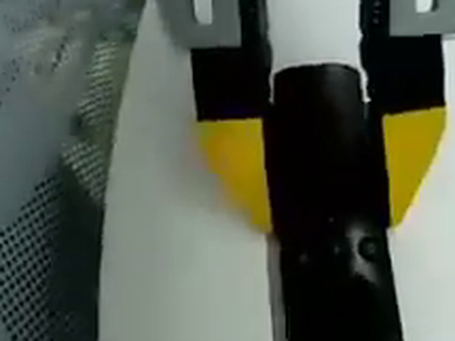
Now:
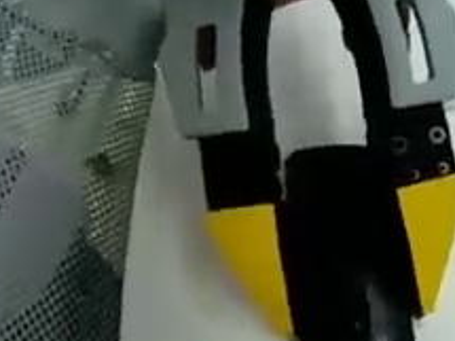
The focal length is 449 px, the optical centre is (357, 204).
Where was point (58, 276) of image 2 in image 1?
[54, 195]
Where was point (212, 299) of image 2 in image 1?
[209, 193]
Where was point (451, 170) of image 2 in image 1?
moved
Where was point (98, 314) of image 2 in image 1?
[92, 234]
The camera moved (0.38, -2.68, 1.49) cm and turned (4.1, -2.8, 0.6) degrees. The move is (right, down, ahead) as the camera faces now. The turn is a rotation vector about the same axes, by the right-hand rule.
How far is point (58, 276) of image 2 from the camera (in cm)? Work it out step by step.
In image 1: (54, 195)
Lens distortion: too large to triangulate
Estimated depth ≈ 20.1 cm
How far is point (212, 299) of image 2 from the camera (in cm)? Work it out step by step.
In image 1: (209, 193)
Lens distortion: too large to triangulate
Estimated depth ≈ 15.8 cm
